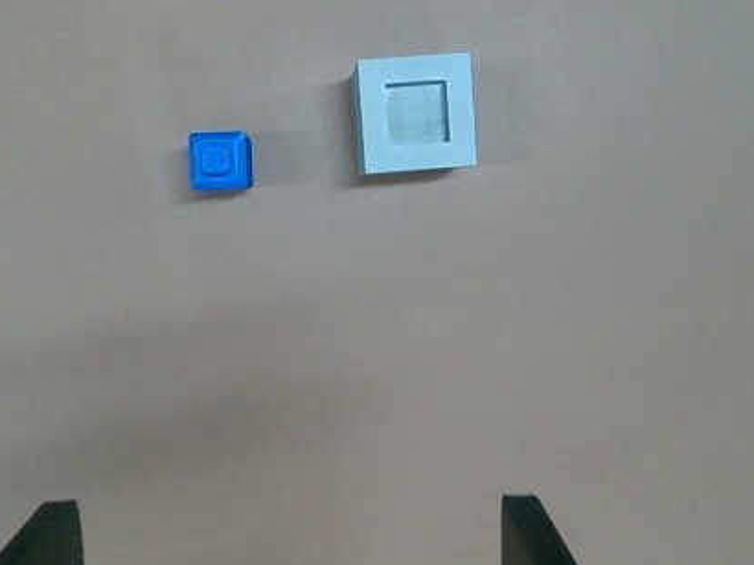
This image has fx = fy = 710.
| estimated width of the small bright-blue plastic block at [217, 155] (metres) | 0.05 |
